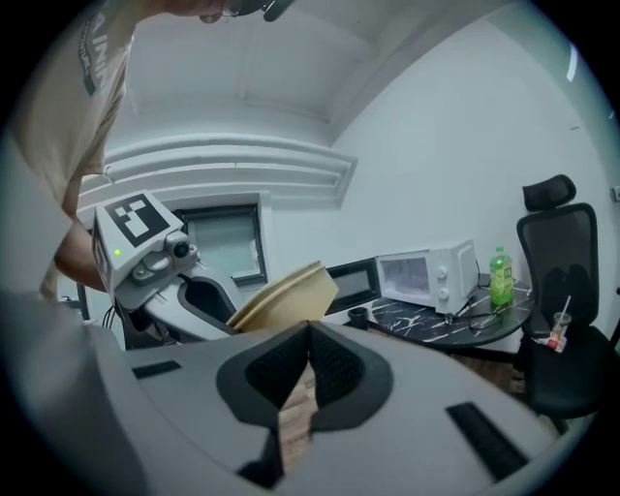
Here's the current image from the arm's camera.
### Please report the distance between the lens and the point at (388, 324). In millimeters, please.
About 490 mm.

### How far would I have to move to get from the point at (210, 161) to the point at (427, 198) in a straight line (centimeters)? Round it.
About 183 cm.

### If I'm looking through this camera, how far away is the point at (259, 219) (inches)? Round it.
About 61 in.

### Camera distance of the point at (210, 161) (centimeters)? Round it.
About 103 cm.

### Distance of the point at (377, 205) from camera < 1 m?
Nope.

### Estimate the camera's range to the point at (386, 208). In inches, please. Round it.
About 51 in.

